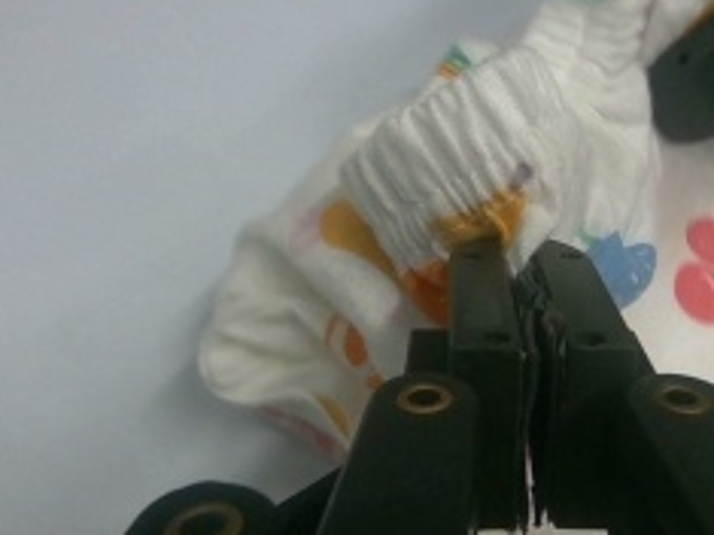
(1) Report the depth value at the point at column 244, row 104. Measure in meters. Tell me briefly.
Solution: 0.185m, roughly.
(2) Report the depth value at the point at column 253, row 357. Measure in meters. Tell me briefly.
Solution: 0.114m, roughly.
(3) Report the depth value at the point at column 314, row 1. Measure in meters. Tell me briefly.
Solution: 0.211m, roughly.
